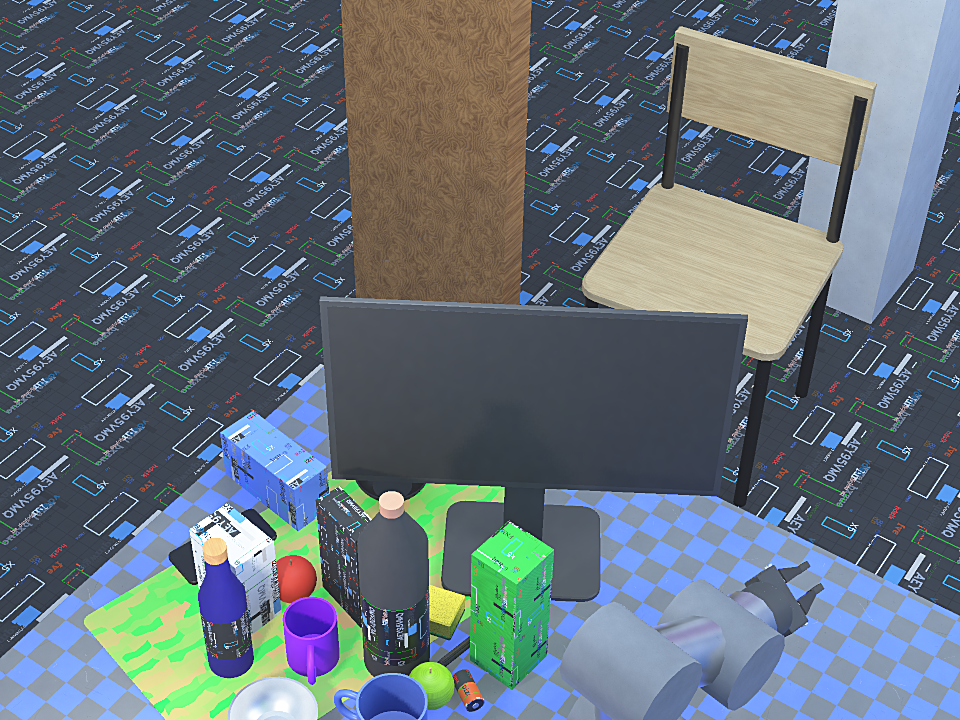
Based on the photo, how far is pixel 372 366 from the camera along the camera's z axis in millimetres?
2124

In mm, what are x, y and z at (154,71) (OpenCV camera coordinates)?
(-927, -822, 4781)

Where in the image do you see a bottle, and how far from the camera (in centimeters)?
(224, 614), 211.2 centimeters

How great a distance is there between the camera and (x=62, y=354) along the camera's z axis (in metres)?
3.927

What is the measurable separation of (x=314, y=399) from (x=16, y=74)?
2574 millimetres

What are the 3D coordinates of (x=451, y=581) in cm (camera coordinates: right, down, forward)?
(-3.9, 30.5, 231.3)

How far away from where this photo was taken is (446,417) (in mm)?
2181

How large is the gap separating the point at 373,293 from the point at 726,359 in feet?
5.996

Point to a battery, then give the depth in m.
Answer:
(468,690), 2.165 m

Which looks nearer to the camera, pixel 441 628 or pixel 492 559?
pixel 492 559

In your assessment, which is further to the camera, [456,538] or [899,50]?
[899,50]

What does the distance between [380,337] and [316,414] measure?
50.0 cm

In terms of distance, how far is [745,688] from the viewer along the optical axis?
197.1cm

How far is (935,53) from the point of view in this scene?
3.519 m

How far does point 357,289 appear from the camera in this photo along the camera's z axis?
384.9 cm

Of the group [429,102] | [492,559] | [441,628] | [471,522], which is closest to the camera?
[492,559]

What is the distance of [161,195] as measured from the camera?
4368mm

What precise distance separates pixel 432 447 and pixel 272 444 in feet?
0.942

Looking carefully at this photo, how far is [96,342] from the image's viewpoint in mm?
3959
